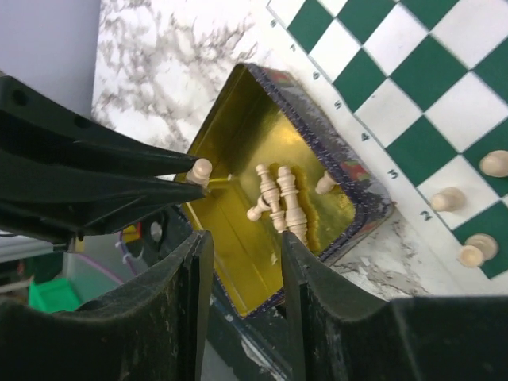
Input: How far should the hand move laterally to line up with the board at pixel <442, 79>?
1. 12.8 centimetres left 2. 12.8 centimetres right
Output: 2. 12.8 centimetres right
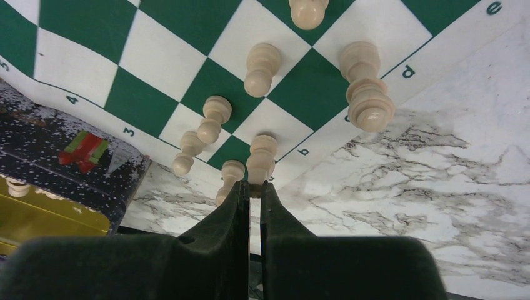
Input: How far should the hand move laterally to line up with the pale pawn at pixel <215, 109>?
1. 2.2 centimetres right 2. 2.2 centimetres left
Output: 2. 2.2 centimetres left
